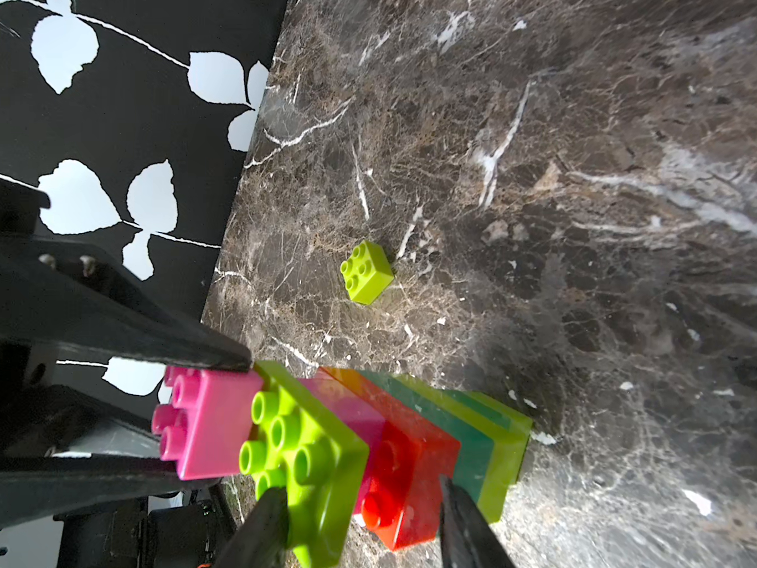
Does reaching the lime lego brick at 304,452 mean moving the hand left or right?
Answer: Confirmed: left.
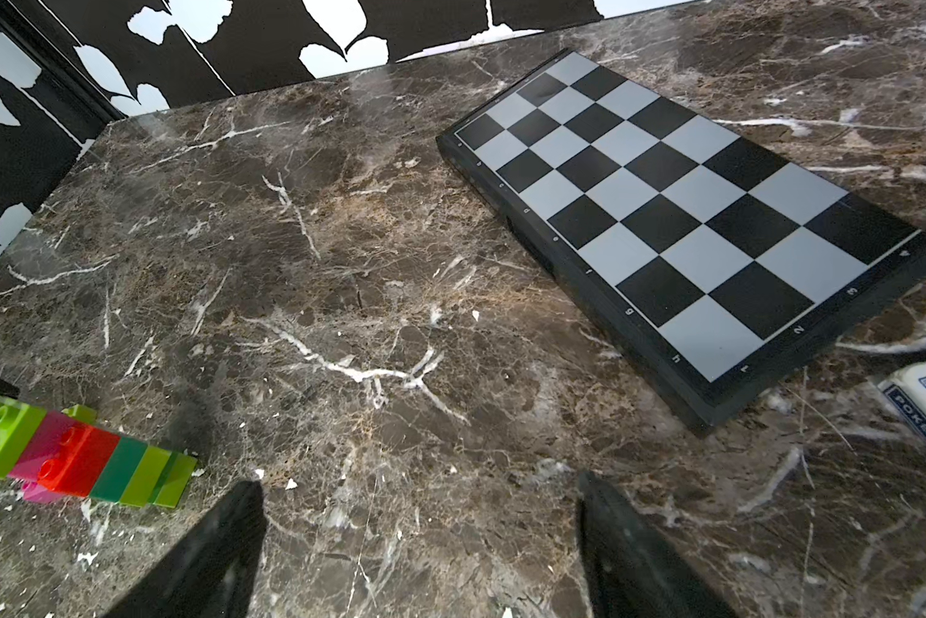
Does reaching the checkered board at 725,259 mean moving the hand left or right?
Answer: Confirmed: right.
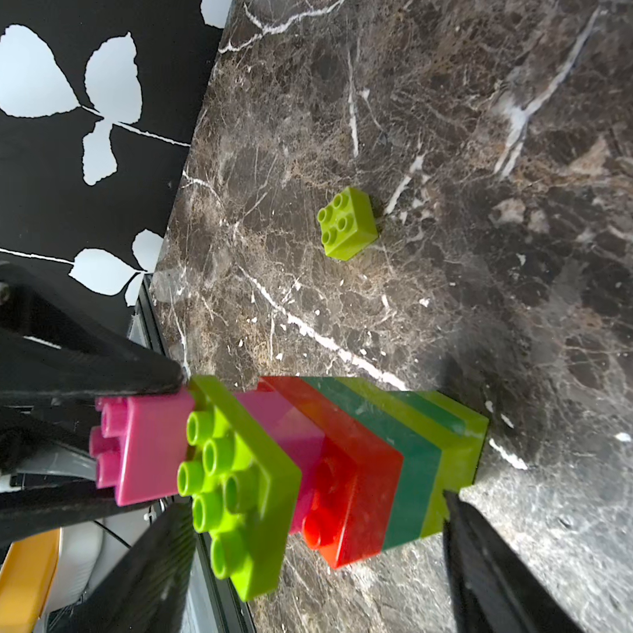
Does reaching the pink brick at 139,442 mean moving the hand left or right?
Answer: Confirmed: left.
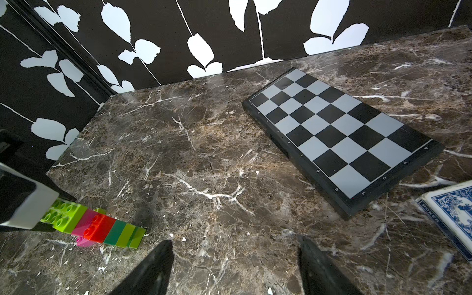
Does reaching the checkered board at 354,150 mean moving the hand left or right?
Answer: Confirmed: right.
